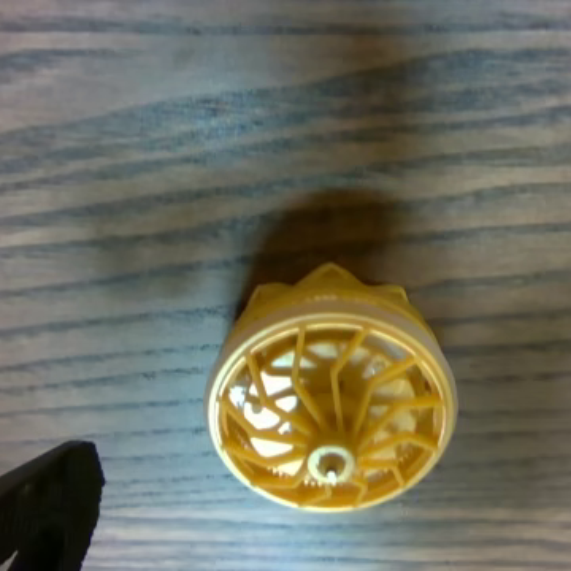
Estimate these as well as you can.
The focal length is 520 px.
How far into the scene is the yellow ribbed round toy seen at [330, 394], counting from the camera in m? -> Estimated at 0.099 m.
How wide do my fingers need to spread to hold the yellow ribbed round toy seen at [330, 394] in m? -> Around 0.049 m, I'd say.
